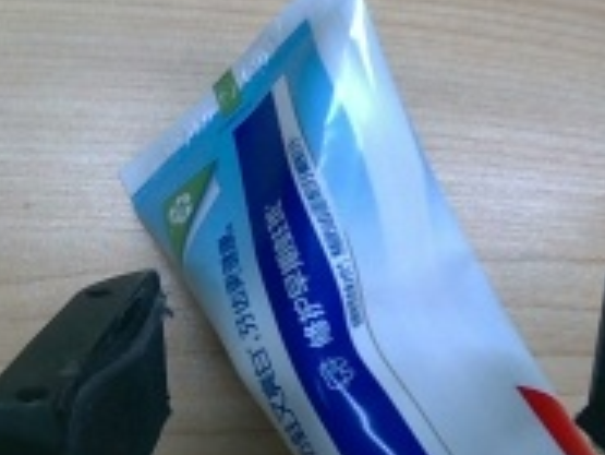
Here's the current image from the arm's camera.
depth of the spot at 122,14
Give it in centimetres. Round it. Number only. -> 15
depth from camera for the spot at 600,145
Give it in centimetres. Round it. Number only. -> 15
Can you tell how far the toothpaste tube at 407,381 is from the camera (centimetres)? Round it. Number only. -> 10
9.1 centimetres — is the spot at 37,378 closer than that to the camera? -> Yes
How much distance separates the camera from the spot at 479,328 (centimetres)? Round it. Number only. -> 11
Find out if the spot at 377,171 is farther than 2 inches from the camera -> Yes
